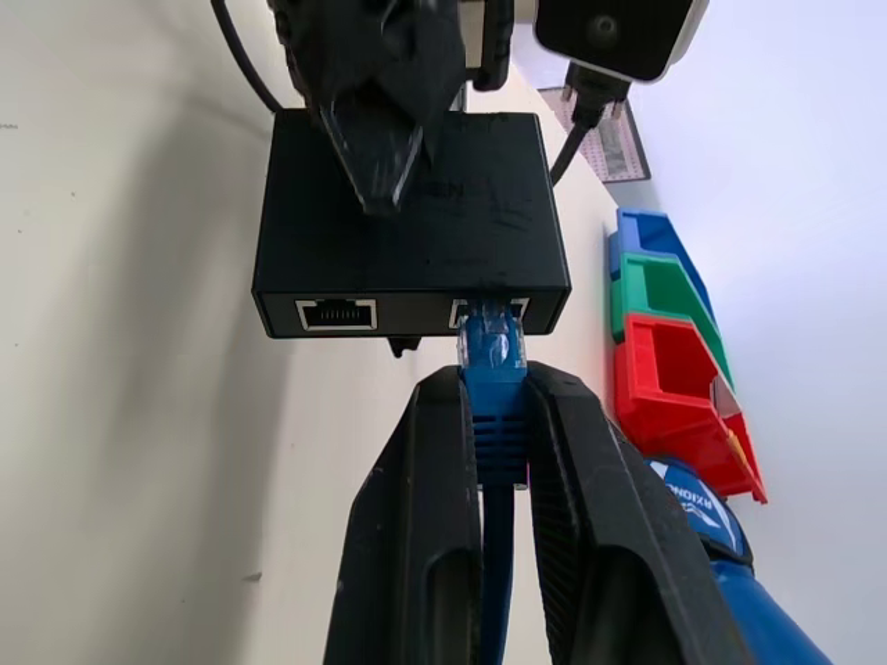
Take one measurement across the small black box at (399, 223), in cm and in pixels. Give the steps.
Real span: about 6.3 cm
Endpoints: (262, 223), (557, 223)
Span in pixels = 557 - 262 = 295 px
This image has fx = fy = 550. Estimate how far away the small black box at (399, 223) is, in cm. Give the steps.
Depth = focal length * real span / span in pixels = 550 * 6.3 / 295 = 11.7 cm
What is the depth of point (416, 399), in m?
0.081
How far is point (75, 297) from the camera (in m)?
0.159
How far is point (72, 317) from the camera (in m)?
0.156
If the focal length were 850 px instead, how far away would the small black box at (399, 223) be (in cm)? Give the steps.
Depth = focal length * real span / span in pixels = 850 * 6.3 / 295 = 18.2 cm
